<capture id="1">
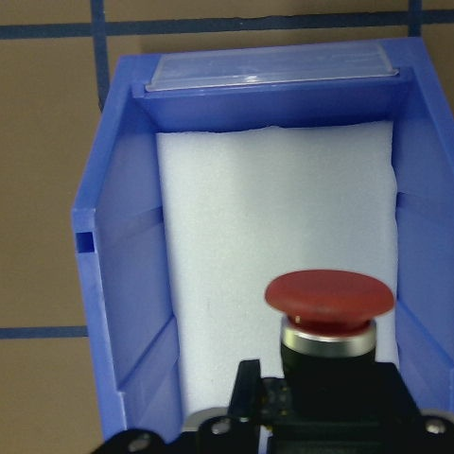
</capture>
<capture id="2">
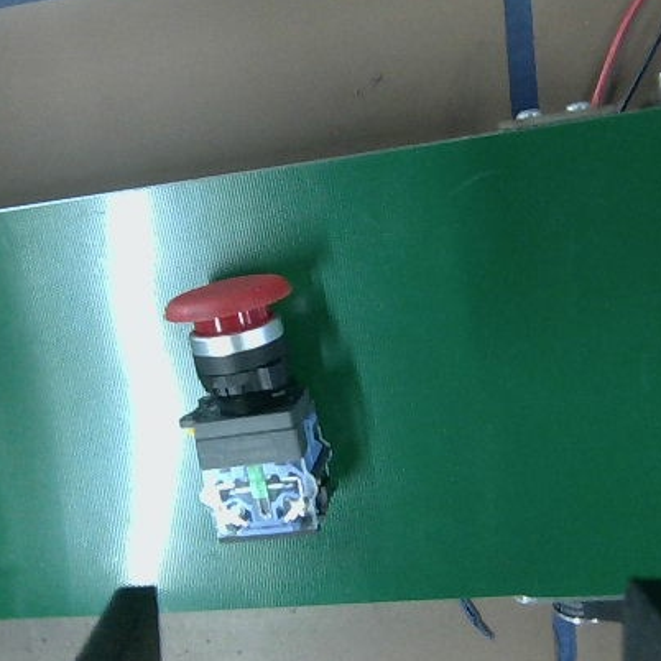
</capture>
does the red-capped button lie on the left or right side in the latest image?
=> left
